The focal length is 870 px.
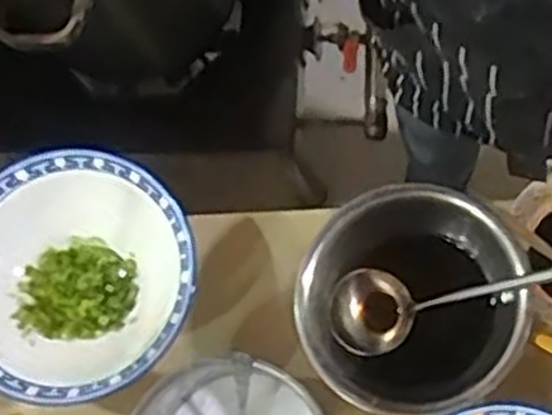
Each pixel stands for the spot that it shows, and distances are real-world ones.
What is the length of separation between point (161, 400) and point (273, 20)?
66.9 centimetres

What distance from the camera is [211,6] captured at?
1191mm

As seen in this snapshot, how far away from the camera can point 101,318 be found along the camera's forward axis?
29.16 inches

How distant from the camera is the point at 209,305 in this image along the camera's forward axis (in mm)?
734

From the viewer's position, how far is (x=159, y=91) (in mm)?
1243

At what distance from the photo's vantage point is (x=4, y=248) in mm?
743

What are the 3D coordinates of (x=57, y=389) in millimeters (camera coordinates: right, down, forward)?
(-160, 136, 690)

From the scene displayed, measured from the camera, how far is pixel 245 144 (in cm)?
116.7

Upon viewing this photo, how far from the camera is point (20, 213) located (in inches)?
29.35

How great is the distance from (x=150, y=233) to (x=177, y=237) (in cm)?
4.2

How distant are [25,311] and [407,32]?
0.377m

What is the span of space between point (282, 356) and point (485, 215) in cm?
22.3

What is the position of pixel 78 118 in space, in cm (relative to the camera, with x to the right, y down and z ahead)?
(-26.1, -12.0, 125.4)

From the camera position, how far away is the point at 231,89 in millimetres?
1190

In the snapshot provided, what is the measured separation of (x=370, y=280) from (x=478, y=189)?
63.9 centimetres

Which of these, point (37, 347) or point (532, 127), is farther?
point (37, 347)

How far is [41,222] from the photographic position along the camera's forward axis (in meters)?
0.754

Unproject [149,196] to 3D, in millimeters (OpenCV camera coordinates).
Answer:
(-96, -8, 714)

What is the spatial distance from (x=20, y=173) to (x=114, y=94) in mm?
540
